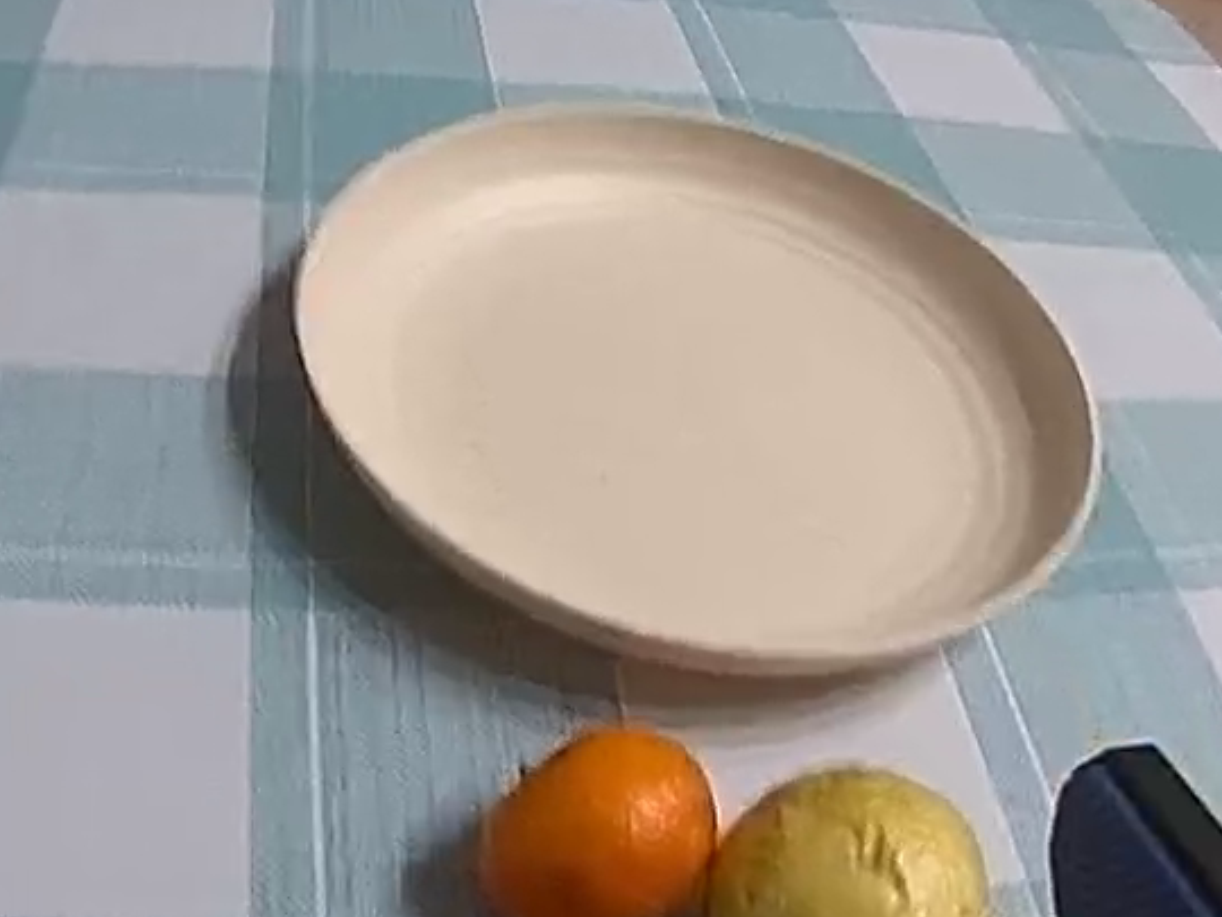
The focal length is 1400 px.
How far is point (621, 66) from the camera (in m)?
0.493
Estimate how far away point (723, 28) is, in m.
0.532
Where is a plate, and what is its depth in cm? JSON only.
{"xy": [700, 388], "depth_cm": 35.8}
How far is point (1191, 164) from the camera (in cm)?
51.1
